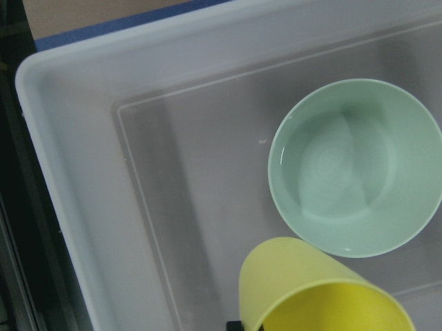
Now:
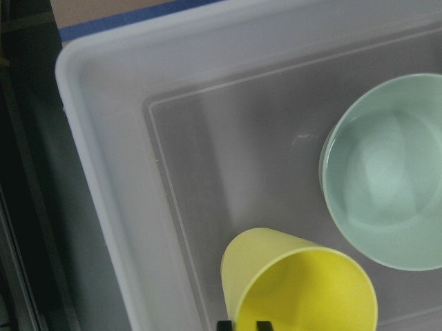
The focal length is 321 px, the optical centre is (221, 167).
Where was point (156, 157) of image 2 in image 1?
[125, 156]
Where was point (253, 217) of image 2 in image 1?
[215, 211]
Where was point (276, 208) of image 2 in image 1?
[236, 202]
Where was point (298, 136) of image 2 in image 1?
[255, 136]
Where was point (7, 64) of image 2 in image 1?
[4, 68]
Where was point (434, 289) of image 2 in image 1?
[385, 276]
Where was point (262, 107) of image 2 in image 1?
[221, 110]
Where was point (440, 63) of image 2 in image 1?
[385, 67]
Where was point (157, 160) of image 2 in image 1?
[126, 159]
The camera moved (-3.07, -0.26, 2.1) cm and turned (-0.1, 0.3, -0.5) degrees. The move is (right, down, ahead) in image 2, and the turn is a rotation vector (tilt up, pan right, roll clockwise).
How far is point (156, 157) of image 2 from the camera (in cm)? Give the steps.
In image 1: (125, 156)
Lens distortion: small
Corrected for the turn = (125, 156) rotated by (0.1, -0.3, 0.5) degrees = (123, 155)
Parallax in x = 123 - 156 = -33 px
Pixels from centre = 123 - 221 = -98 px
Depth = (focal length × move right - pixels from centre × move ahead) / parallax = (321 × (-3.07) - (-98) × 2.1) / (-33) = (-985.47 - (-205.8)) / (-33) = -779.67 / (-33) = 23.6 cm
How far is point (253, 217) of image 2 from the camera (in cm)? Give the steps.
In image 1: (215, 211)
Lens distortion: small
Corrected for the turn = (215, 211) rotated by (0.1, -0.3, 0.5) degrees = (213, 210)
Parallax in x = 213 - 253 = -40 px
Pixels from centre = 213 - 221 = -8 px
Depth = (focal length × move right - pixels from centre × move ahead) / parallax = (321 × (-3.07) - (-8) × 2.1) / (-40) = (-985.47 - (-16.8)) / (-40) = -968.67 / (-40) = 24.2 cm
